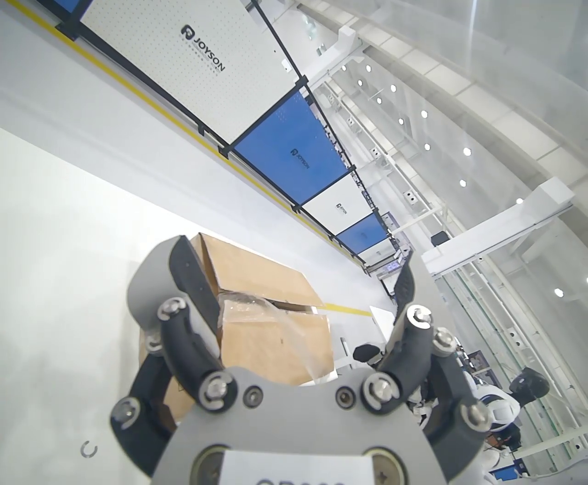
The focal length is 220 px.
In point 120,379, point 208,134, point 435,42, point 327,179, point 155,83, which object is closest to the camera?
point 120,379

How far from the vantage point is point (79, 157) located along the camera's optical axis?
3.551 feet

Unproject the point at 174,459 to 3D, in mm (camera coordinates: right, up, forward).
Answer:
(-28, -49, 46)

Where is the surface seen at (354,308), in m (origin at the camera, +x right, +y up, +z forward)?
(0.908, -1.097, 3.620)

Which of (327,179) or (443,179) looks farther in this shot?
(443,179)

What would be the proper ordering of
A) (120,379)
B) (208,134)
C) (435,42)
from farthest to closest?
(435,42) → (208,134) → (120,379)

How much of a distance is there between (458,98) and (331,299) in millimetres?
4907

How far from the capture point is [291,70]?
2.18 metres

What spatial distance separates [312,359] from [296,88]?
2.51m

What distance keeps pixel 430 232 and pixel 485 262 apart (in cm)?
161.0

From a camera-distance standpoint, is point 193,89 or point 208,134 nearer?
point 193,89

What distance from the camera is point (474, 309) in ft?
19.04

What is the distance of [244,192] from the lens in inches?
97.72

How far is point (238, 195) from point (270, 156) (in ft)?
2.53

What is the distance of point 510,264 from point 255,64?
7140 millimetres

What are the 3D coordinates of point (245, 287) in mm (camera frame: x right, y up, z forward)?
(-81, -68, 332)

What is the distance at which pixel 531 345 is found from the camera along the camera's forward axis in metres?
4.66

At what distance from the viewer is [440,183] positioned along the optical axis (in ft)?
19.39

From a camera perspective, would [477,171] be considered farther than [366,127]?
No

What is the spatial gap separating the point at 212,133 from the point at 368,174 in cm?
494.2

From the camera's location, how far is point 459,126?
4.88 metres

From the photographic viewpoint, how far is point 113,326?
31.7 cm

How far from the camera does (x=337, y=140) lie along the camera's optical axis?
282.6 centimetres
